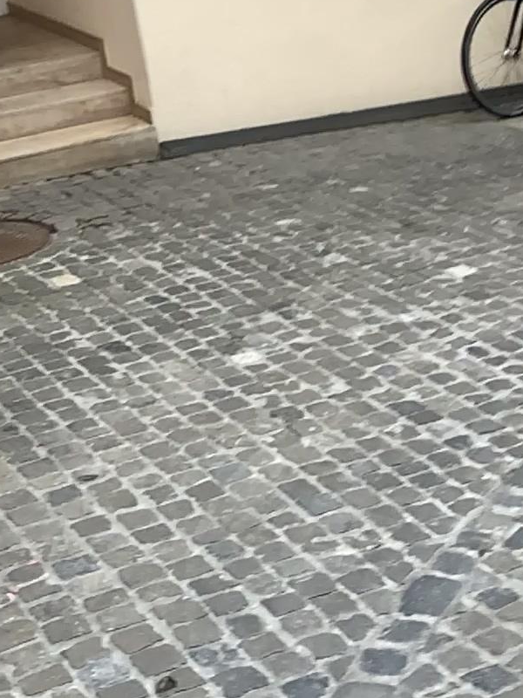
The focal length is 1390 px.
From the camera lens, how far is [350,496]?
351 centimetres

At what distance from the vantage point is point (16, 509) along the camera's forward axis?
3.61 m

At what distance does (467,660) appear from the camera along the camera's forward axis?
276 centimetres

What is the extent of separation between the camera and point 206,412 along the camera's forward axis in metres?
4.09

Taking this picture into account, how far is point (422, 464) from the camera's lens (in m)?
3.65

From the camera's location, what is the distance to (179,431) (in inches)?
157
